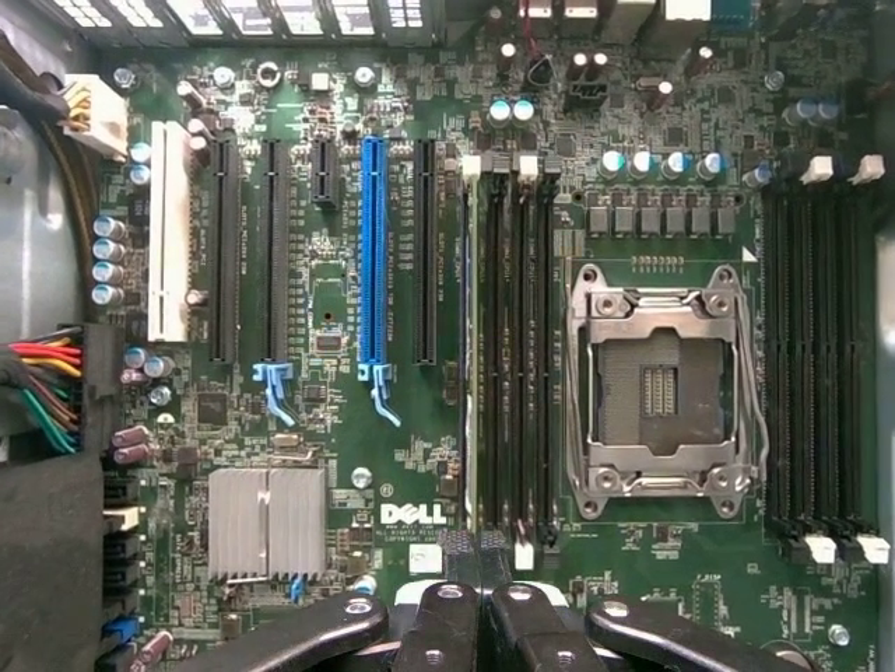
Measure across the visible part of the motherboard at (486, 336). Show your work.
Real size ≈ 30.8 cm
Opposite edges: (127, 336), (871, 336)
Apparent size = 871 − 127 = 744 px
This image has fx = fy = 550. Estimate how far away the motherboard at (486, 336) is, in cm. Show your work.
Distance = focal length × real size / apparent size = 550 × 30.8 / 744 = 22.8 cm
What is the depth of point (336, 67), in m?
0.230
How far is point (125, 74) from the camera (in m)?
0.229
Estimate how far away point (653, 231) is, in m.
0.223
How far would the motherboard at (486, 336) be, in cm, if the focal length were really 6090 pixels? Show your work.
Distance = focal length × real size / apparent size = 6090 × 30.8 / 744 = 252.1 cm
